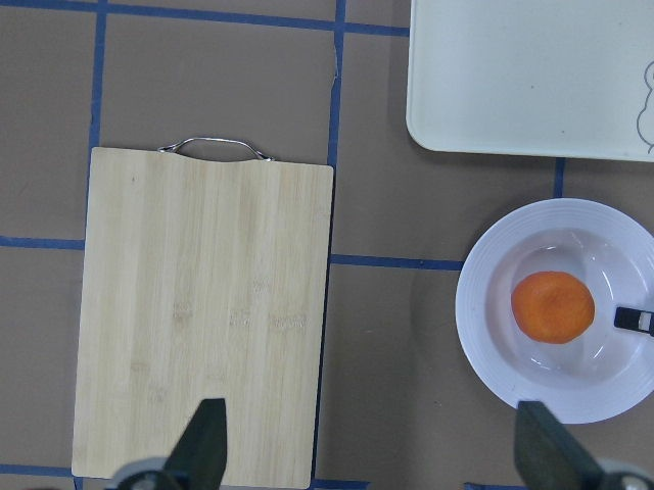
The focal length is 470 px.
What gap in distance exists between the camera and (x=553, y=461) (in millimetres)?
122

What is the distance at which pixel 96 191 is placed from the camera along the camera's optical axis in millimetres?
480

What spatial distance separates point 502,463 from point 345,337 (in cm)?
22.1

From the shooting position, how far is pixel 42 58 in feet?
1.574

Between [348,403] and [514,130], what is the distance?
1.114 feet

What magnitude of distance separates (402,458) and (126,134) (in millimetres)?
449

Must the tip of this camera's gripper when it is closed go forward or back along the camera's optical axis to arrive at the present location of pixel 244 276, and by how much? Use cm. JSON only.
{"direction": "forward", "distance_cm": 32.8}

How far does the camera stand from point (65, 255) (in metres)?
0.487

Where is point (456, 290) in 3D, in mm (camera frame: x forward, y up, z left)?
(506, -50, -134)

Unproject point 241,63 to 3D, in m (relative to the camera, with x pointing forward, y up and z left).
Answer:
(0.487, 0.186, 0.093)

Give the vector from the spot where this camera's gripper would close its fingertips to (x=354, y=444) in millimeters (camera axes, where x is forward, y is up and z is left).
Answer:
(345, -156, -12)

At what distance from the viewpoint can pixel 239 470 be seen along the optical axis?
19.47 inches

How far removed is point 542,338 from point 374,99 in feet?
0.963

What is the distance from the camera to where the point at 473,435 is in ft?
1.676

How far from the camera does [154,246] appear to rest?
0.484 meters

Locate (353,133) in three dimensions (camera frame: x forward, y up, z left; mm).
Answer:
(494, 116, -23)

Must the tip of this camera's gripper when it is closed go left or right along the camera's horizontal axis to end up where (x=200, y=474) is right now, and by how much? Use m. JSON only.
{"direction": "left", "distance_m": 0.045}

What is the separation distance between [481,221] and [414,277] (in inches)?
3.70

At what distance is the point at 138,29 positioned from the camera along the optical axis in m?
0.482

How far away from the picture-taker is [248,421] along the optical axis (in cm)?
49.4

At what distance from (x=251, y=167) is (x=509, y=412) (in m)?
0.380

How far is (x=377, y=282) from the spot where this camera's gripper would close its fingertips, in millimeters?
343
